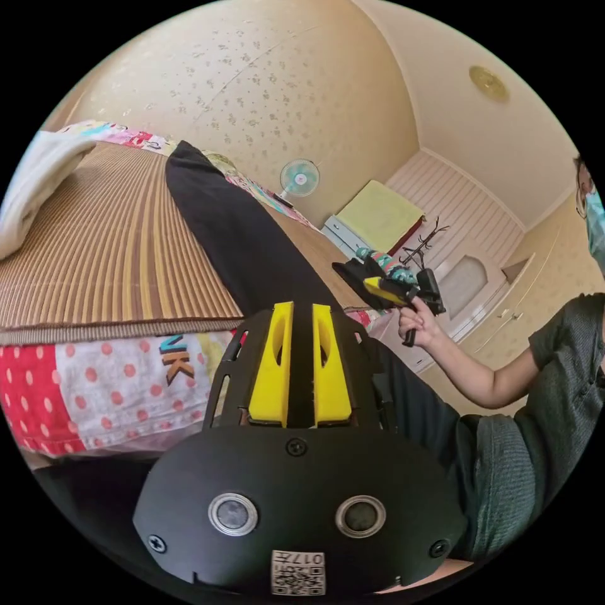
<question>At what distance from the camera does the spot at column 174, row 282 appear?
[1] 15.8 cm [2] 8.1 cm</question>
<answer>[1] 15.8 cm</answer>
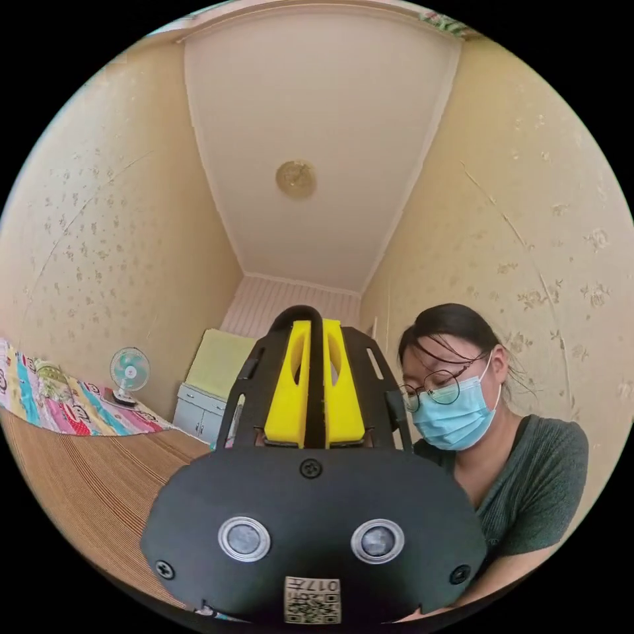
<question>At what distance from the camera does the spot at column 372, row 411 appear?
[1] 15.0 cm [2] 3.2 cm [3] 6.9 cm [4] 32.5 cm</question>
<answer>[3] 6.9 cm</answer>
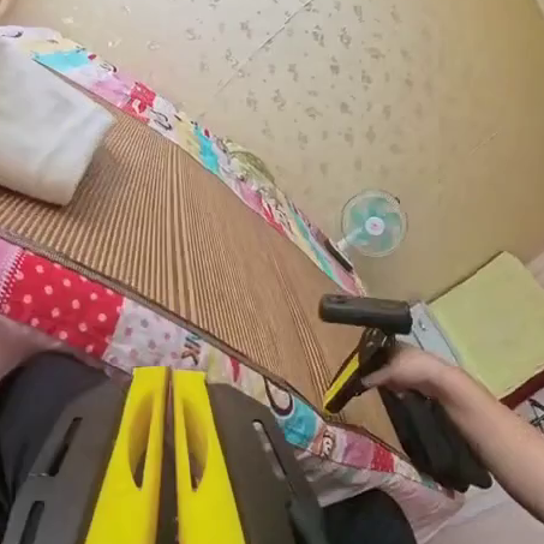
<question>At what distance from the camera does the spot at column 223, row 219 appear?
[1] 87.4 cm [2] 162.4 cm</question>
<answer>[1] 87.4 cm</answer>
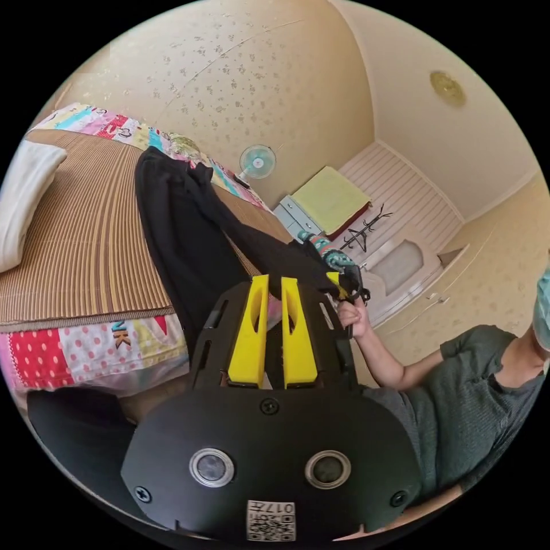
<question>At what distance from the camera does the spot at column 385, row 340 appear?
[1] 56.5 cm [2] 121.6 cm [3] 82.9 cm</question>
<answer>[2] 121.6 cm</answer>
